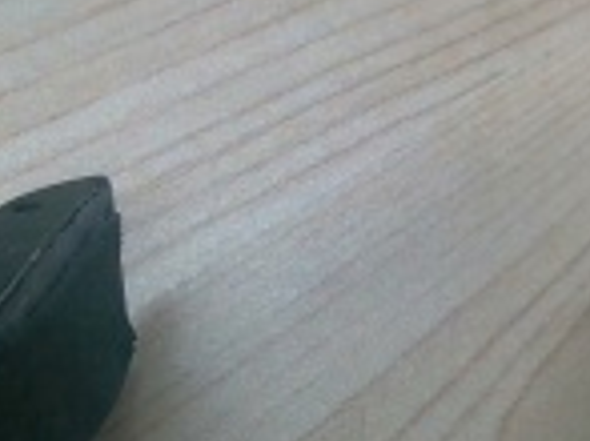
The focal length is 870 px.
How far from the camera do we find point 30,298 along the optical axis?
0.250 ft

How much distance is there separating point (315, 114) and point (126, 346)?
0.133ft

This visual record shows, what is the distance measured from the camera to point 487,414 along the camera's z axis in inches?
3.98

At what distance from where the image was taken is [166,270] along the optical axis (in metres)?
0.113

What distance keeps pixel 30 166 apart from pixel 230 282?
33 millimetres

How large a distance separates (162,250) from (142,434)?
24mm

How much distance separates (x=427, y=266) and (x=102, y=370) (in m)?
0.042

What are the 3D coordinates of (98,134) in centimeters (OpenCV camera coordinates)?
(-2.6, -1.2, 12.2)

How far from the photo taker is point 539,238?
11.1 cm

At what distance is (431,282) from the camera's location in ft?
0.358

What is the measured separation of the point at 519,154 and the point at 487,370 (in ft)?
0.101

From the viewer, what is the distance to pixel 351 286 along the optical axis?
110 mm

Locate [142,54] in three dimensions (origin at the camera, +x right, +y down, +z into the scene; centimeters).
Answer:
(-2.1, -2.4, 12.7)

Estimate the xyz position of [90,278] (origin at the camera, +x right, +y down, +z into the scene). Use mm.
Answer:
(-20, 6, 88)

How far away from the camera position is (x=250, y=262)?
112mm

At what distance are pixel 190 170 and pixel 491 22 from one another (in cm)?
4.9

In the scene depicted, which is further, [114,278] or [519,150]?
[519,150]

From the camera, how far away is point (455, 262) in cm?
11.0

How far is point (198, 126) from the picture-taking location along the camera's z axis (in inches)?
4.78

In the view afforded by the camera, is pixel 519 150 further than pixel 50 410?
Yes

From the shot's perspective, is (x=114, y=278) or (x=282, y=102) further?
(x=282, y=102)
